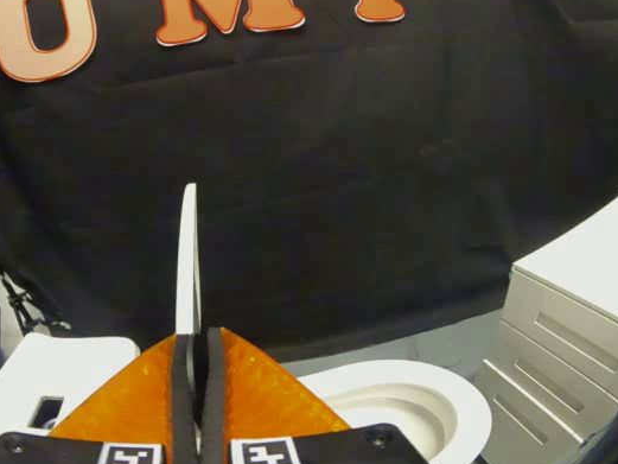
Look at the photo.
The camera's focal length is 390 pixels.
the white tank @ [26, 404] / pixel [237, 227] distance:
82.0 cm.
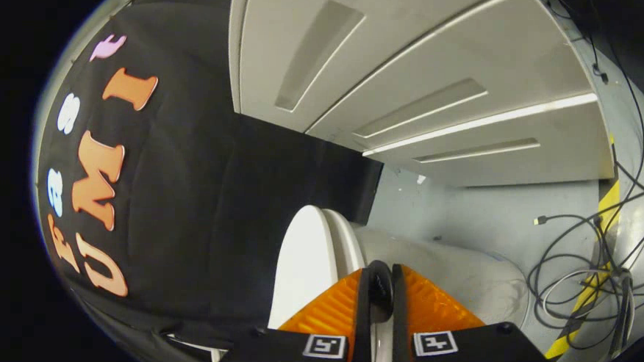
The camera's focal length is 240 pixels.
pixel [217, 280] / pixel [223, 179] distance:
49.8 cm.
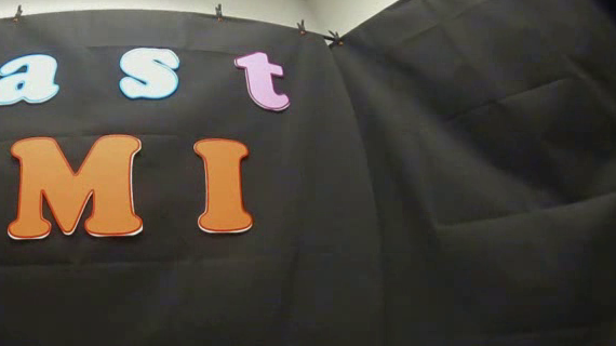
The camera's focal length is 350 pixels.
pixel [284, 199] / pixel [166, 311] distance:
56.9 cm.
